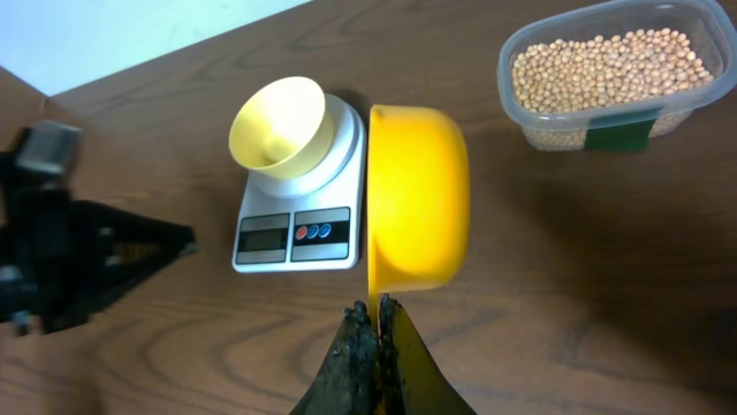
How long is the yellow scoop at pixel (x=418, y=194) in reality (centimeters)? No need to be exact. 5 centimeters
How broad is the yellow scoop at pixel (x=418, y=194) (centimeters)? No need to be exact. 3 centimeters
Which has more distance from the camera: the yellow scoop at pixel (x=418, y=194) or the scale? the scale
